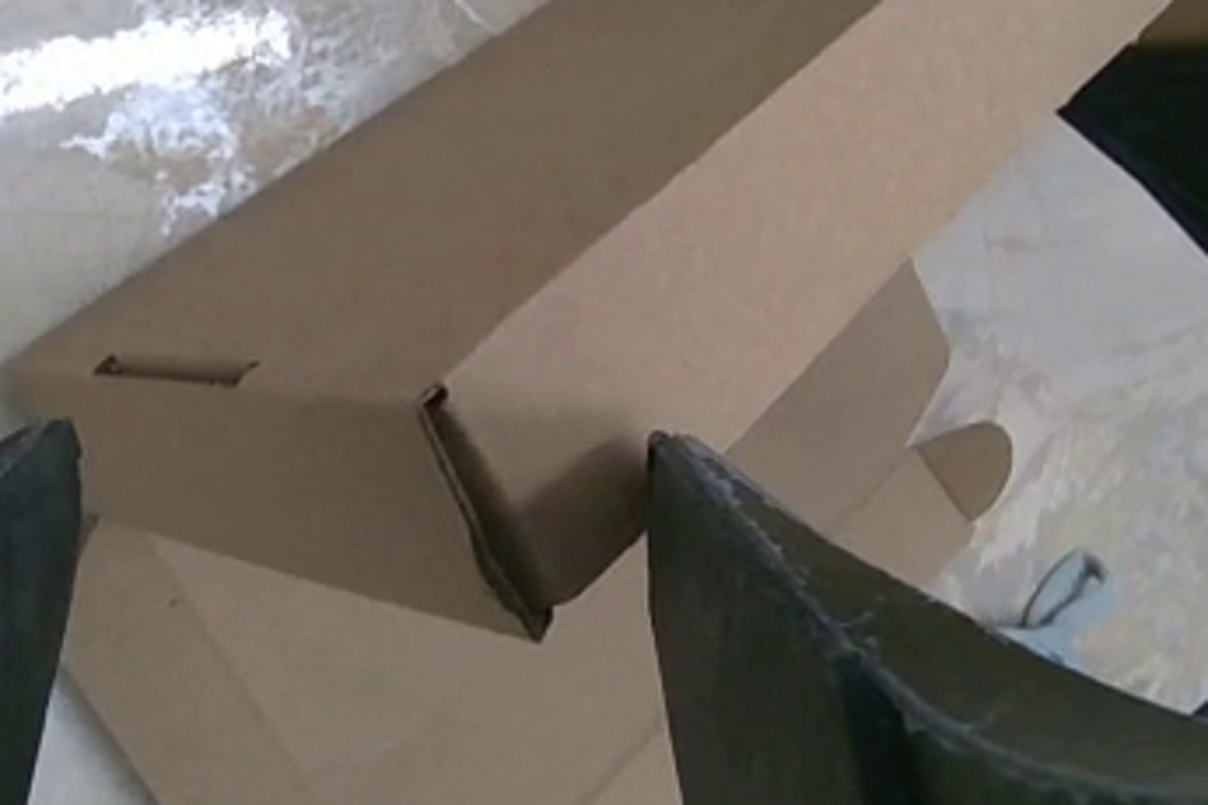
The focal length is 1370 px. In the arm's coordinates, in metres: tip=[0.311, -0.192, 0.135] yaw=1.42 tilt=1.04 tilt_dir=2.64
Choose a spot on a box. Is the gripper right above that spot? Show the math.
Box: at (365, 414)
Where the gripper would land: (356, 456)
Offset right in the picture ≈ 0.000 m
Offset up in the picture ≈ 0.005 m
Picture right, in the arm's axes = (cos(yaw), sin(yaw)) = (cos(1.42), sin(1.42)) = (0.150, 0.989)
Picture up, in the arm's axes = (-sin(yaw), cos(yaw)) = (-0.989, 0.150)
Move = offset right × picture right + offset up × picture up = 0.000 × (0.150, 0.989) + 0.005 × (-0.989, 0.150) = (-0.005, 0.001) m
Goal = tip + move = (0.311, -0.192) + (-0.005, 0.001) = (0.306, -0.191) m
Distance to move = √((-0.005)² + 0.001²) = 0.005 m
Lined up (within 0.02 m)? 0.005 < 0.02, so yes
